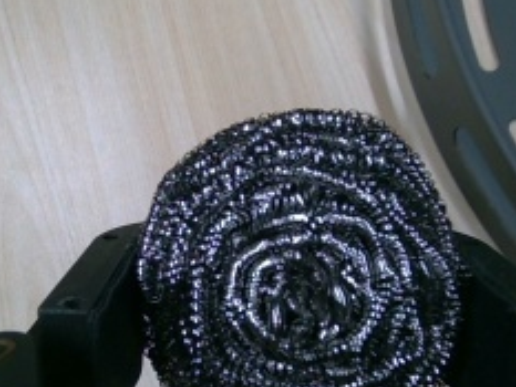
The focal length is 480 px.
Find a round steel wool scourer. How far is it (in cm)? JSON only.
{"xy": [300, 268], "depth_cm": 6.4}
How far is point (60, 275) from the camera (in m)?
0.188
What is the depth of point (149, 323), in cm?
7.1
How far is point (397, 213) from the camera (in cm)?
6.5
